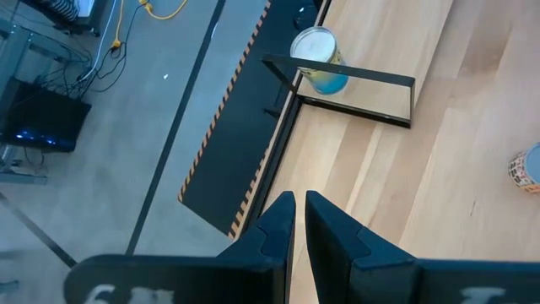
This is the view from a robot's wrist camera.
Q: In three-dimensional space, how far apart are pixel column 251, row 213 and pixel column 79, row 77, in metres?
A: Around 2.785 metres
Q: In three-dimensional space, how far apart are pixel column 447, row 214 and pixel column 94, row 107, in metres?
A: Around 2.761 metres
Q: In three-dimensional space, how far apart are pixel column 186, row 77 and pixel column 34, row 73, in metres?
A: Around 1.579 metres
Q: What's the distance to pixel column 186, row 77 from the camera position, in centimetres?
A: Around 195.9 centimetres
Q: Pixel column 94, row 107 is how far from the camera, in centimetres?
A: Around 240.0 centimetres
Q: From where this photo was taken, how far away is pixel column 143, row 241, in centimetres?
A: Around 182.8 centimetres
